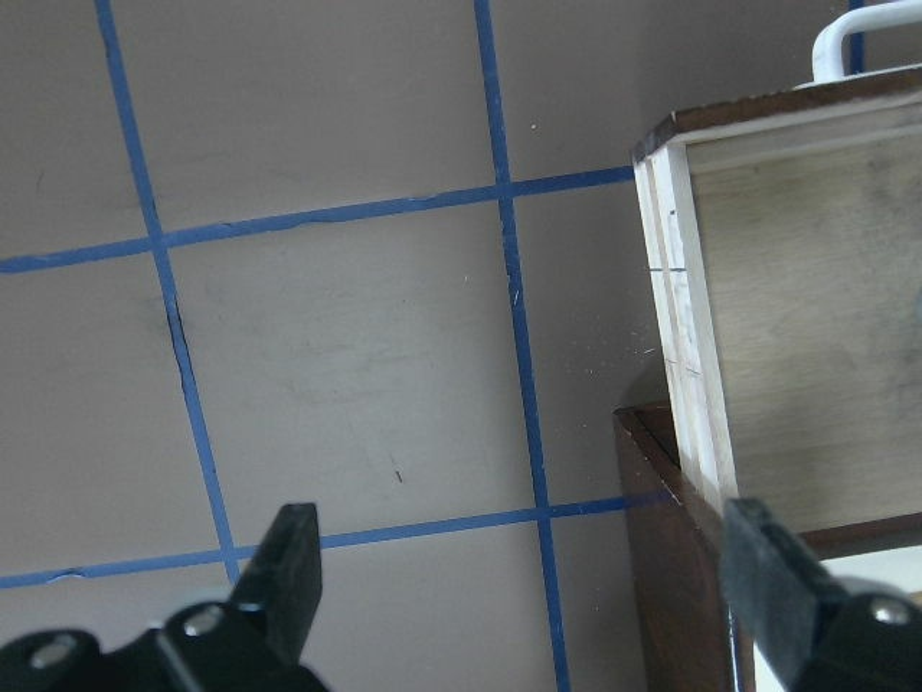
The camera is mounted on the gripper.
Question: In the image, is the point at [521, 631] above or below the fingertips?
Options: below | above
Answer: below

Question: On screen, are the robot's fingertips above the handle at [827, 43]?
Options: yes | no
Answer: no

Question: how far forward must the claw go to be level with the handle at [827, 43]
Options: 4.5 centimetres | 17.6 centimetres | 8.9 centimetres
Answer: 17.6 centimetres

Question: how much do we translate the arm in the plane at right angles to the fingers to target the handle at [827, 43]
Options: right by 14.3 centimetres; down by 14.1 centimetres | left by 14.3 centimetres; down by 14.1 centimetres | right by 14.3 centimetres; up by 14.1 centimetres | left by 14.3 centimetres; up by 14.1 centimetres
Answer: right by 14.3 centimetres; up by 14.1 centimetres

